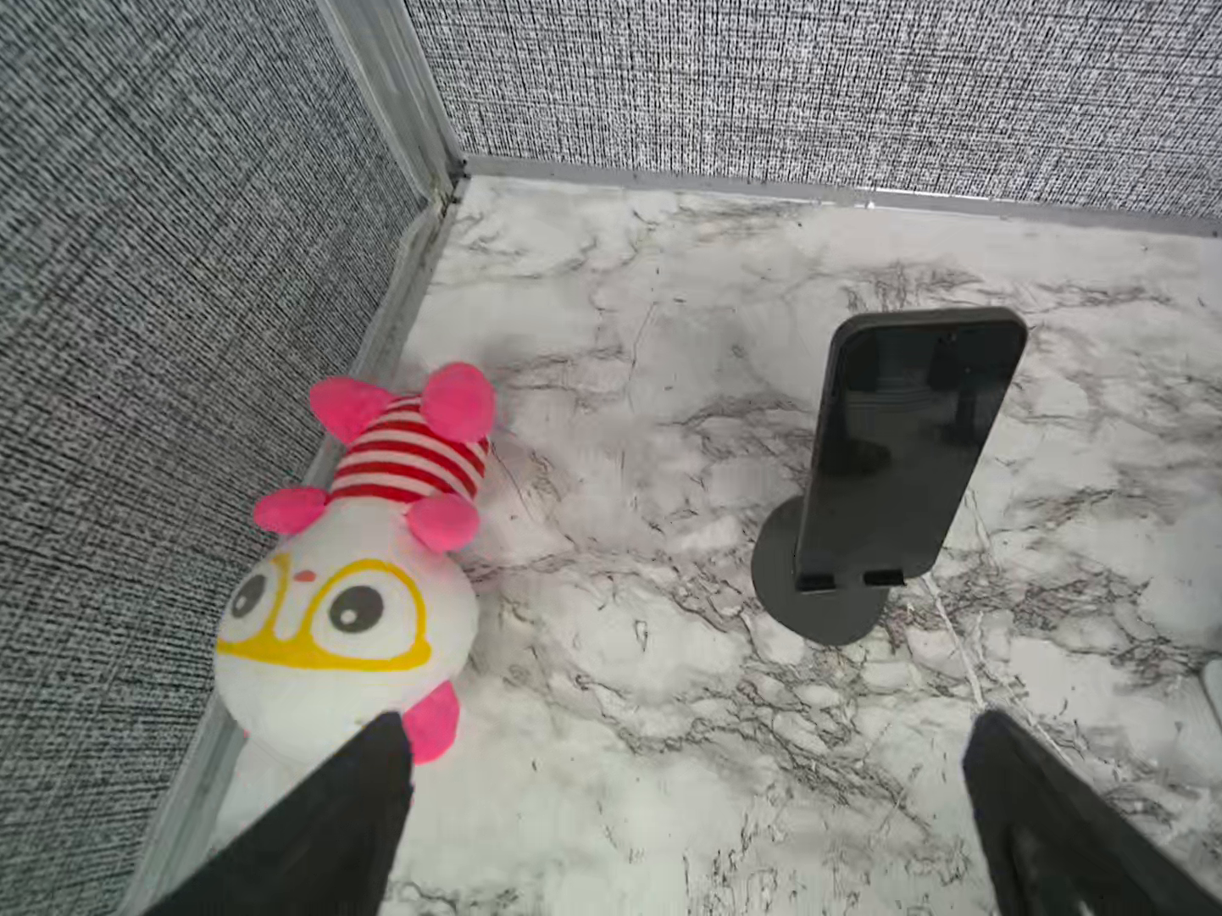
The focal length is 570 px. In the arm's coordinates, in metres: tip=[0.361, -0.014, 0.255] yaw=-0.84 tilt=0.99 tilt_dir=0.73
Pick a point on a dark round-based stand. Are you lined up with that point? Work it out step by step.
Dark round-based stand: at (831, 617)
Spot straight below the gripper: (681, 763)
Offset right in the picture ≈ 0.090 m
Offset up in the picture ≈ 0.069 m
Picture right, in the arm's axes = (cos(yaw), sin(yaw)) = (cos(-0.84), sin(-0.84)) = (0.667, -0.745)
Picture up, in the arm's axes = (-sin(yaw), cos(yaw)) = (0.745, 0.667)
Move = offset right × picture right + offset up × picture up = 0.090 × (0.667, -0.745) + 0.069 × (0.745, 0.667) = (0.111, -0.021) m
Target = tip + move = (0.361, -0.014) + (0.111, -0.021) = (0.472, -0.035) m
Length of the move = √(0.111² + (-0.021)²) = 0.113 m
Lined up (within 0.02 m)? 0.113 ≥ 0.02, so no
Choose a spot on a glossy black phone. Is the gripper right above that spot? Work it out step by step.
Glossy black phone: at (922, 370)
Spot straight below the gripper: (681, 763)
Offset right in the picture ≈ 0.091 m
Offset up in the picture ≈ 0.117 m
Picture right, in the arm's axes = (cos(yaw), sin(yaw)) = (cos(-0.84), sin(-0.84)) = (0.667, -0.745)
Picture up, in the arm's axes = (-sin(yaw), cos(yaw)) = (0.745, 0.667)
Move = offset right × picture right + offset up × picture up = 0.091 × (0.667, -0.745) + 0.117 × (0.745, 0.667) = (0.148, 0.010) m
Target = tip + move = (0.361, -0.014) + (0.148, 0.010) = (0.509, -0.004) m
Length of the move = √(0.148² + 0.010²) = 0.148 m
Lined up (within 0.02 m)? 0.148 ≥ 0.02, so no
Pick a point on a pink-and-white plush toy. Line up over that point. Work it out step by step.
Pink-and-white plush toy: at (351, 621)
Spot straight below the gripper: (681, 763)
Offset right in the picture ≈ -0.152 m
Offset up in the picture ≈ 0.054 m
Picture right, in the arm's axes = (cos(yaw), sin(yaw)) = (cos(-0.84), sin(-0.84)) = (0.667, -0.745)
Picture up, in the arm's axes = (-sin(yaw), cos(yaw)) = (0.745, 0.667)
Move = offset right × picture right + offset up × picture up = -0.152 × (0.667, -0.745) + 0.054 × (0.745, 0.667) = (-0.061, 0.149) m
Target = tip + move = (0.361, -0.014) + (-0.061, 0.149) = (0.300, 0.135) m
Length of the move = √((-0.061)² + 0.149²) = 0.161 m
Lined up before moving (within 0.02 m)? 0.161 ≥ 0.02, so no
